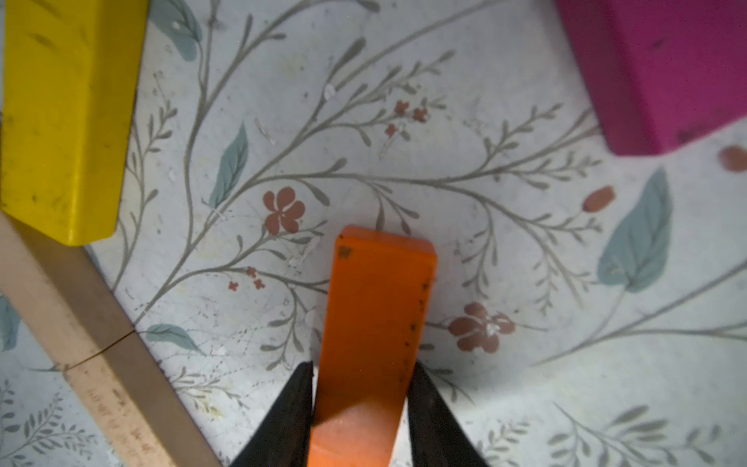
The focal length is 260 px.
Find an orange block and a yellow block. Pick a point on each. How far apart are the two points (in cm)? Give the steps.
Orange block: at (385, 265), depth ≈ 7.5 cm
Yellow block: at (74, 43), depth ≈ 7.4 cm
Difference in the image plane ≈ 10.6 cm
Depth difference = 7.5 - 7.4 = 0.1 cm
Total distance = √(difference in the image plane² + depth difference²) = √(10.6² + 0.1²) = 10.6 cm
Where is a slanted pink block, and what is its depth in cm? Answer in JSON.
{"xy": [660, 52], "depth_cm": 5.4}
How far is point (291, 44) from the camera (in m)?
0.078
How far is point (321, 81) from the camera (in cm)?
7.9
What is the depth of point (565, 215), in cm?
7.6
